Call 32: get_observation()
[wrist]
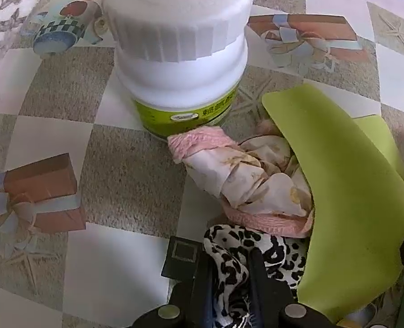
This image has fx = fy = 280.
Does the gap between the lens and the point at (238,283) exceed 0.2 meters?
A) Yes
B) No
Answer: B
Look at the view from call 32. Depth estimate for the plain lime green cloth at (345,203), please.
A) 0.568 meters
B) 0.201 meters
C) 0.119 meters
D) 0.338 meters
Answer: C
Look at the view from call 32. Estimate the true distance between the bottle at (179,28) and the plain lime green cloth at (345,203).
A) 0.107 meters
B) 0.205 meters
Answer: A
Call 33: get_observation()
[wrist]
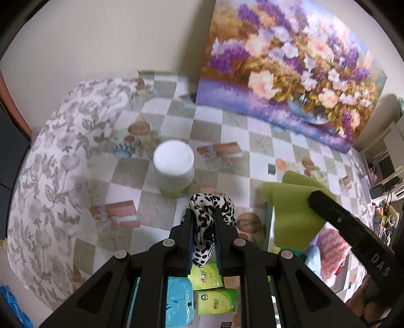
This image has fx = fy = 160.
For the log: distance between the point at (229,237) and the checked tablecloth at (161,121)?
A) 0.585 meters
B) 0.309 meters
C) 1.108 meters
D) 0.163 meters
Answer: B
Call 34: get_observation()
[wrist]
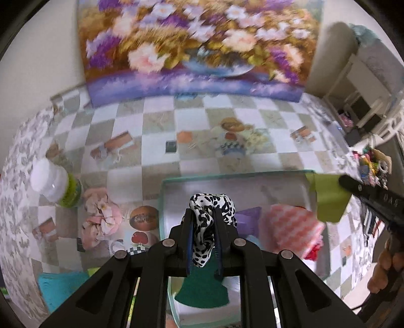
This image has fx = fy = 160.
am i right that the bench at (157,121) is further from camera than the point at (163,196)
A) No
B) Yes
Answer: B
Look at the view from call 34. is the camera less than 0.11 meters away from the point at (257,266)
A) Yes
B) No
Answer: A
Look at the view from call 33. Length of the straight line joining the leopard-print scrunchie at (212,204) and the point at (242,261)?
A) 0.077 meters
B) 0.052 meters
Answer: B
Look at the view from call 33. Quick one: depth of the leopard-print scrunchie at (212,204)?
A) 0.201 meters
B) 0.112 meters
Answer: B
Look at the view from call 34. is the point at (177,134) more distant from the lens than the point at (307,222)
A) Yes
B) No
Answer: A
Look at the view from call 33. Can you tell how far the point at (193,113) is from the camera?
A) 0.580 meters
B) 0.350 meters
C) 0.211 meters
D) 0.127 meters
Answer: B
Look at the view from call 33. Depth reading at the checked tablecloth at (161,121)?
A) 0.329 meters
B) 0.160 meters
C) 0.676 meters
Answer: A
